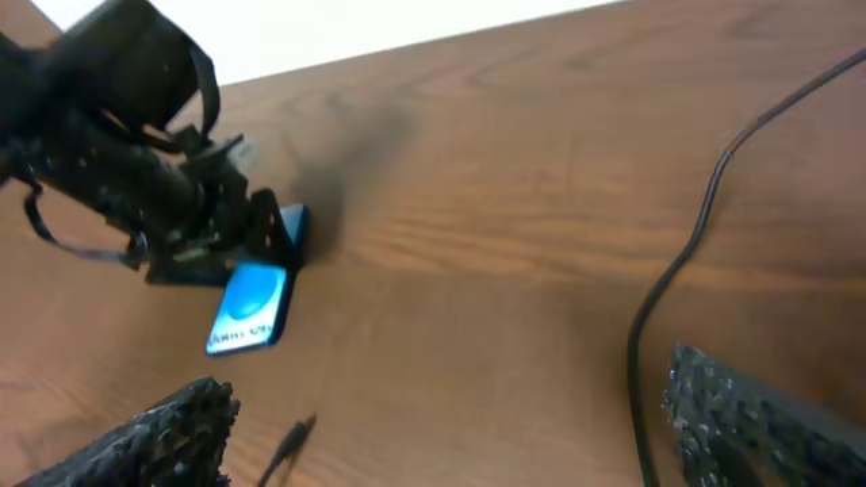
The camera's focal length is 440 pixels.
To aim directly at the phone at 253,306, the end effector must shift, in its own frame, down.
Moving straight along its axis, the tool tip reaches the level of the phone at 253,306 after 9.7 inches.
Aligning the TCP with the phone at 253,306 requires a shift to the left.
